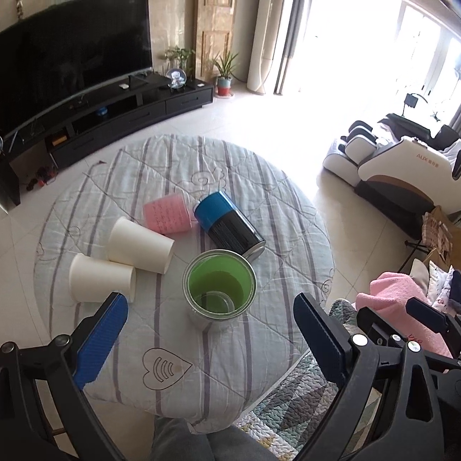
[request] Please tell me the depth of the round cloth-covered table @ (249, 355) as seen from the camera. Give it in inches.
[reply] 10.5 in
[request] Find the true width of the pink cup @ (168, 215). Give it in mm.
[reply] 68 mm
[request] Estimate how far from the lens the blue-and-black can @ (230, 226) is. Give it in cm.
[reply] 30.6 cm
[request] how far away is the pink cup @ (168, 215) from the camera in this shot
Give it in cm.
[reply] 32.1 cm
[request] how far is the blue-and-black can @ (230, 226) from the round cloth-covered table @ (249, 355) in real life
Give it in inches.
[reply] 7.3 in
